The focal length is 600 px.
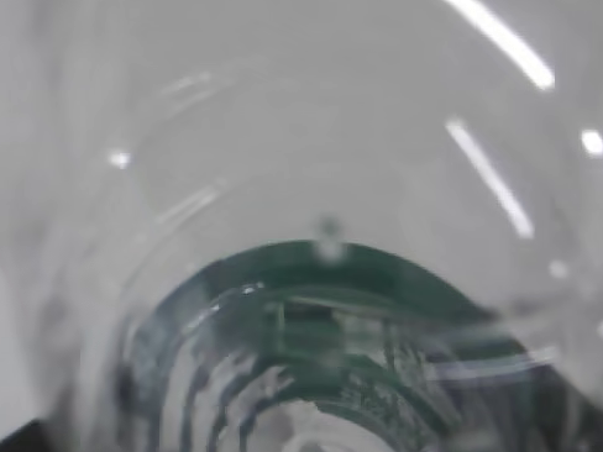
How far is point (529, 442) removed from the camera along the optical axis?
83 millimetres

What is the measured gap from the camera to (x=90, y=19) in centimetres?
36.5

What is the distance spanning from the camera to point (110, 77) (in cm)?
36.6

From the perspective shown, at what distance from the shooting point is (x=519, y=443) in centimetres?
8.5

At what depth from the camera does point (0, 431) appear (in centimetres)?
39.8

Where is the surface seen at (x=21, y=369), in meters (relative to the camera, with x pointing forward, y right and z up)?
(0.447, -0.200, -0.103)

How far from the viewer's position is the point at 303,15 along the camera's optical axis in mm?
363

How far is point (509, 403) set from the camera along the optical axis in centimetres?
9.1

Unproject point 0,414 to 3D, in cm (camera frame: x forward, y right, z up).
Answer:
(40.6, -19.4, -12.2)

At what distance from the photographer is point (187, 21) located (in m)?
0.364

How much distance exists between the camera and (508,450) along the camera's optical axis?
8.9cm
